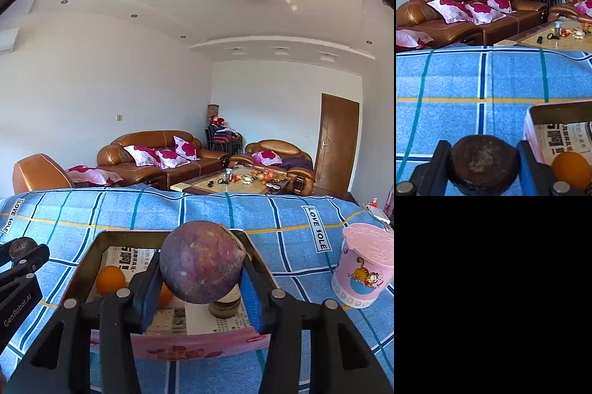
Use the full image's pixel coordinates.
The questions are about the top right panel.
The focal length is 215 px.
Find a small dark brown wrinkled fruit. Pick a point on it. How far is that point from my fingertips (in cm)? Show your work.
Where the fingertips would meet: pixel (482, 148), depth: about 13.1 cm
Small dark brown wrinkled fruit: pixel (485, 168), depth: about 9.6 cm
Ahead = object depth - fingertip depth = 9.6 - 13.1 = -3.5 cm
Right of the fingertips: about 0.1 cm
Down from the fingertips: about 0.1 cm
Total distance = sqrt(ahead^2 + right^2 + down^2) = sqrt((-3.5)^2 + 0.1^2 + 0.1^2) = 3.5 cm
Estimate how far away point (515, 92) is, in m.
0.260
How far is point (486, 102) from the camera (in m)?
0.259
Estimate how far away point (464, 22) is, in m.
2.054
